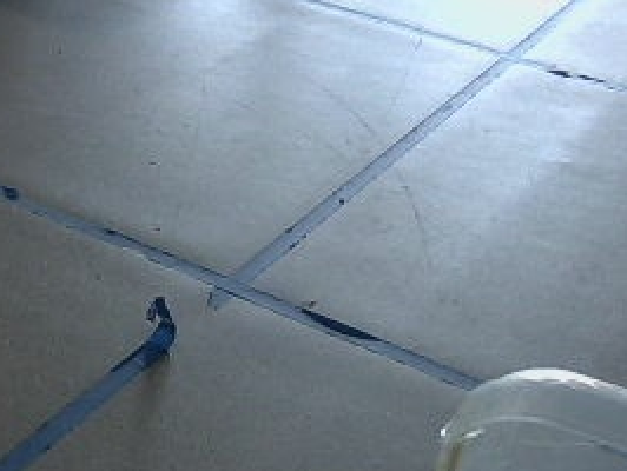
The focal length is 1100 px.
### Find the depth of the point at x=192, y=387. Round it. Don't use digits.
seventeen inches

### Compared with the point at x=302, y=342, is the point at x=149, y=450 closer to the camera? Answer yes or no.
yes

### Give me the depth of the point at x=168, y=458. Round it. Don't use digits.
sixteen inches

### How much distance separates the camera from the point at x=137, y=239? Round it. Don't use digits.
twenty-one inches

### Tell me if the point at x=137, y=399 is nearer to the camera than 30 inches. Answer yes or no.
yes

